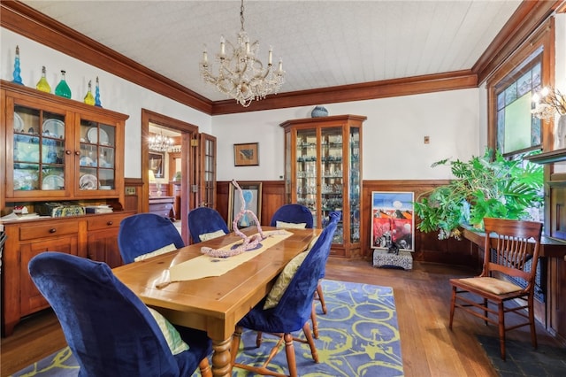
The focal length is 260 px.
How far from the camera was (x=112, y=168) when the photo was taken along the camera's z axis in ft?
9.99

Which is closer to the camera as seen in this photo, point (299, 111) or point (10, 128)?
point (10, 128)

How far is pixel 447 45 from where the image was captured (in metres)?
3.07

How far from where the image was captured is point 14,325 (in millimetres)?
2111

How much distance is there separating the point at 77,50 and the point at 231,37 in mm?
1699

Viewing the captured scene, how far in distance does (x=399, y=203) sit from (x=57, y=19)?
4686mm

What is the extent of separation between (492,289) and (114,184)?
12.4 ft

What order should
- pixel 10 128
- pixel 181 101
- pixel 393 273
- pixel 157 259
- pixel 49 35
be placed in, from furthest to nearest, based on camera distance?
pixel 181 101
pixel 393 273
pixel 49 35
pixel 10 128
pixel 157 259

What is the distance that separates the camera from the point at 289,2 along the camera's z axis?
92.0 inches

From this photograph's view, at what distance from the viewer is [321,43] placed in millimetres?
3027

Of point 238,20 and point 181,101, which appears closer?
point 238,20

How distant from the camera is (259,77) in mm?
2338

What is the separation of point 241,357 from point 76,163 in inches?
96.2

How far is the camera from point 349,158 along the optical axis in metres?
4.21

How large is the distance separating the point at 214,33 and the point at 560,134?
3.20m

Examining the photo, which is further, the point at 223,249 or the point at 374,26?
the point at 374,26

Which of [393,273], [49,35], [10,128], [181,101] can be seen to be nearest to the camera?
[10,128]

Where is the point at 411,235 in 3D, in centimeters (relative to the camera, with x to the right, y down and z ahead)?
(195, 72, 397)

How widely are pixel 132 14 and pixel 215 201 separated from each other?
326cm

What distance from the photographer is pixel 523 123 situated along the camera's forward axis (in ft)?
9.14

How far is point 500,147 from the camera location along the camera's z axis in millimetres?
3299

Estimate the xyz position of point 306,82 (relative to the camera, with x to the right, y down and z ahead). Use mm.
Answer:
(373, -1683, 4176)

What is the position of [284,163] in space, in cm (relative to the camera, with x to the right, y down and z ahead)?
(2, -46, 474)
